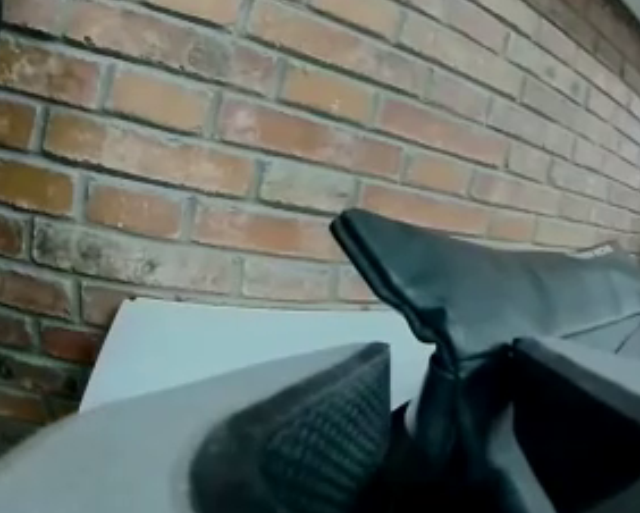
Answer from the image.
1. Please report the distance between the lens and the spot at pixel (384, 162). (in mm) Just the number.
428
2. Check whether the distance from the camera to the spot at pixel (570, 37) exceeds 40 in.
no
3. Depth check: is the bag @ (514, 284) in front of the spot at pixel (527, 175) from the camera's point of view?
yes
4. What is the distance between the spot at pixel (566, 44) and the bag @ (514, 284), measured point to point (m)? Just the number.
0.599
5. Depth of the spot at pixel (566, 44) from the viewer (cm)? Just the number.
41.6
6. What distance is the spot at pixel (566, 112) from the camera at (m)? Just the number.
0.467
